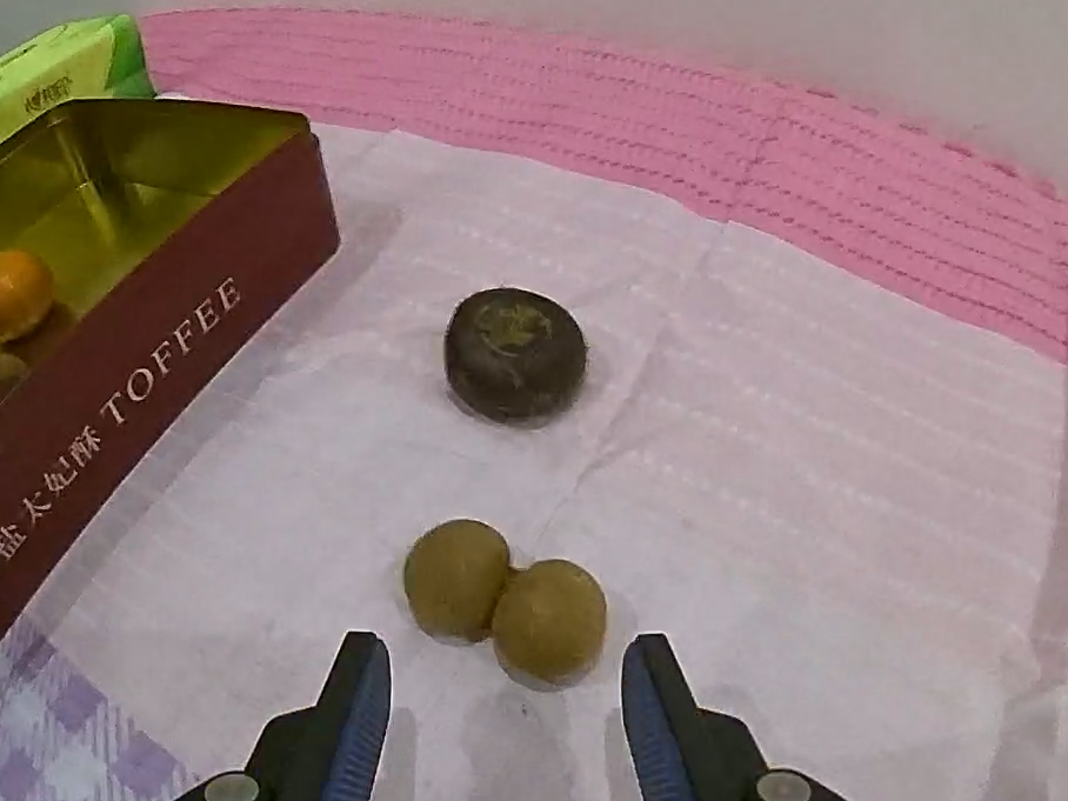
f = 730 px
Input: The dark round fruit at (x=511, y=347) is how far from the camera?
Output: I'd estimate 7.5 inches.
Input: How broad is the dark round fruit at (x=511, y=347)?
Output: The dark round fruit at (x=511, y=347): about 1.5 inches.
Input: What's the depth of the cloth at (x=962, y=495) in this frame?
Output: Somewhere near 7.0 inches.
